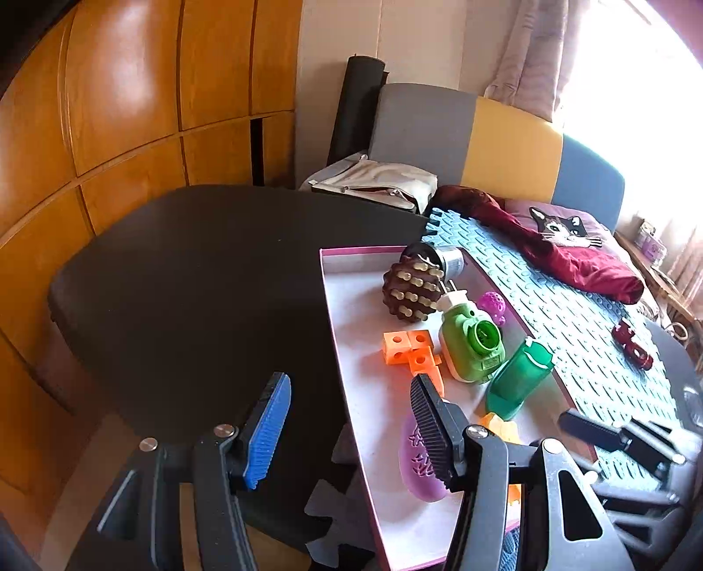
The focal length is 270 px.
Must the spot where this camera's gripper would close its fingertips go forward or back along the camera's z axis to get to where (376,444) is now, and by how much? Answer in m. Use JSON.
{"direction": "forward", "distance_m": 0.041}

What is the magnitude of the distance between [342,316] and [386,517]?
0.181m

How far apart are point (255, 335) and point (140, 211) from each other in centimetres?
57.5

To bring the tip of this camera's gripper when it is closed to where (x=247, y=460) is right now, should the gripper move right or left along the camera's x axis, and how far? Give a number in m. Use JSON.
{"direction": "left", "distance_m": 0.030}

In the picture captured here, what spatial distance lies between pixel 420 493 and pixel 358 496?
0.043 metres

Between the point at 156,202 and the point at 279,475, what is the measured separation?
0.723m

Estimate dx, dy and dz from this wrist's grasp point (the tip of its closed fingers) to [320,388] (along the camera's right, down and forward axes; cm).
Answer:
(-2.4, 3.2, 8.3)

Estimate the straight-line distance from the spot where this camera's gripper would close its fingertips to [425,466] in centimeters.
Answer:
7.8

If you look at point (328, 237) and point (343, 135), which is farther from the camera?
point (343, 135)

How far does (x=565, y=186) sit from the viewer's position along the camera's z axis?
0.708 m

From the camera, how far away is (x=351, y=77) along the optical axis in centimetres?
84.8

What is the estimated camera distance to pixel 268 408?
9.1cm

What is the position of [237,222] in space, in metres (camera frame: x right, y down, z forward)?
(-0.198, -0.150, 0.435)

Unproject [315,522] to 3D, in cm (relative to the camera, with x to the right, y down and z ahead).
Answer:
(-2.2, 14.1, 13.4)

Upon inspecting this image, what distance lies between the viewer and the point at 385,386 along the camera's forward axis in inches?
8.15

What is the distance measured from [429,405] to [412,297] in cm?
15.0

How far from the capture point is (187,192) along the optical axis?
0.575 metres

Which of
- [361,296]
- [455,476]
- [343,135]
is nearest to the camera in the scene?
[455,476]

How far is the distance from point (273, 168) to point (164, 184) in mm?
622

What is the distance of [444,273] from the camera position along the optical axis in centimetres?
26.1

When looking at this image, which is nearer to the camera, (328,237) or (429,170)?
(328,237)

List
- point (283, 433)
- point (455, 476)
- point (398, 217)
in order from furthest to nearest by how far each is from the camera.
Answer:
1. point (398, 217)
2. point (283, 433)
3. point (455, 476)

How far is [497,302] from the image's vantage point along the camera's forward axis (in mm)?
229

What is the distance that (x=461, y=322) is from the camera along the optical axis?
20.4cm

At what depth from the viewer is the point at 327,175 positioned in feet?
2.359

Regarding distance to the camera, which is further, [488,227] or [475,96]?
[475,96]

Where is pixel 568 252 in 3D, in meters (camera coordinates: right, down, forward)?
(0.445, -0.111, 0.406)
